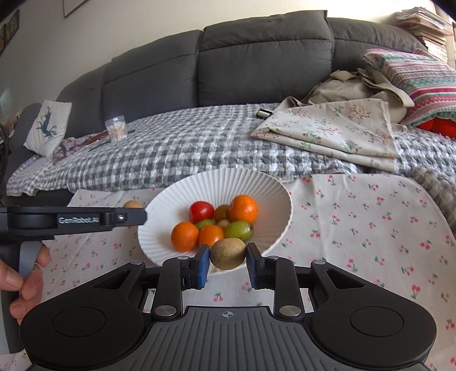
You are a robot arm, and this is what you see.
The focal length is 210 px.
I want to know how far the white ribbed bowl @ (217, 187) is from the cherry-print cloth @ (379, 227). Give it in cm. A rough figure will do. About 26 cm
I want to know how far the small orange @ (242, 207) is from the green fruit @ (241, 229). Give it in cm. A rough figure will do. About 3 cm
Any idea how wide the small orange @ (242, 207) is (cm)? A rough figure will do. About 4 cm
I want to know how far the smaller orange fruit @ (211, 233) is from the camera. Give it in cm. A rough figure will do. About 25 cm
